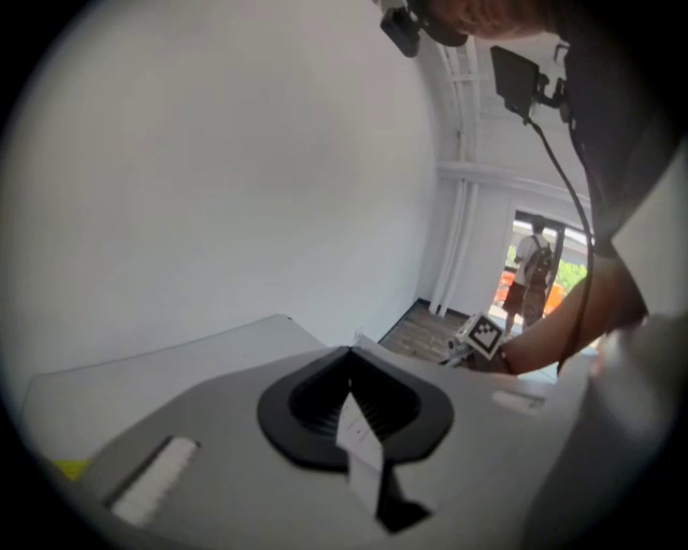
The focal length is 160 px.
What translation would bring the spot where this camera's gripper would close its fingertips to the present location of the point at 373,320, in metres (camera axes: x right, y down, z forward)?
(0.197, 0.276, 0.969)

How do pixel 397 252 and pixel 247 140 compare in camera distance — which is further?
pixel 397 252

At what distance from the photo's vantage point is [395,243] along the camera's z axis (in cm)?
100.5

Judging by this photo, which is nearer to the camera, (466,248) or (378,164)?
(378,164)

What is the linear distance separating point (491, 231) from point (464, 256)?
42.9 centimetres

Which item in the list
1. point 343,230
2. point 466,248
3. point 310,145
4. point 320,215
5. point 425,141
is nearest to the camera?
point 310,145

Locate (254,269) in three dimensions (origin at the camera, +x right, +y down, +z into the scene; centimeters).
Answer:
(-22.9, -1.0, 38.5)

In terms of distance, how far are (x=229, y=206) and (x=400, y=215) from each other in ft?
3.060

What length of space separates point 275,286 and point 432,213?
177.2cm

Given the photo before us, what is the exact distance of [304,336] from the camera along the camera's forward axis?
17.03 inches

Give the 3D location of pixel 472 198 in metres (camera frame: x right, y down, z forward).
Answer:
(1.423, -0.829, 1.426)

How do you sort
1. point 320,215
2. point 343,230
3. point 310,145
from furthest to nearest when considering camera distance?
point 343,230
point 320,215
point 310,145

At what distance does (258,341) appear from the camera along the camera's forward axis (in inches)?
14.72

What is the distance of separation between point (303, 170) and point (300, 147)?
0.207 ft

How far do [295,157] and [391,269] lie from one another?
0.890 m

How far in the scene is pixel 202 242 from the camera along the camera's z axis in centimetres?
27.2

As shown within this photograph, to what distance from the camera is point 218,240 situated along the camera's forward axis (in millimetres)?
298

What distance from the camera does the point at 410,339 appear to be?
1.408m

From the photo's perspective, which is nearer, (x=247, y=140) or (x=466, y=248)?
(x=247, y=140)

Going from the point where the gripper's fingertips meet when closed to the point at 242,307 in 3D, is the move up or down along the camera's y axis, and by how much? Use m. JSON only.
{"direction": "down", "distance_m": 0.039}

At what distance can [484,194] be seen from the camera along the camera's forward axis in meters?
1.382

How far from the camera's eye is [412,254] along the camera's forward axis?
1353 mm

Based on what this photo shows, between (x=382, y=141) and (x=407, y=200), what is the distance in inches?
18.64

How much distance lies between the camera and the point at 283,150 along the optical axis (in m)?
0.337

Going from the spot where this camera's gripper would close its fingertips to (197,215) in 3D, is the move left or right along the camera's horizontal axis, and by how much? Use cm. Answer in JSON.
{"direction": "left", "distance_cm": 29.9}

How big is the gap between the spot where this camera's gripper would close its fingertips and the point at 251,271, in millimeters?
368

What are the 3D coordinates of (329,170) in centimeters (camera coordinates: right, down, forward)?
(-4.5, -32.8, 46.6)
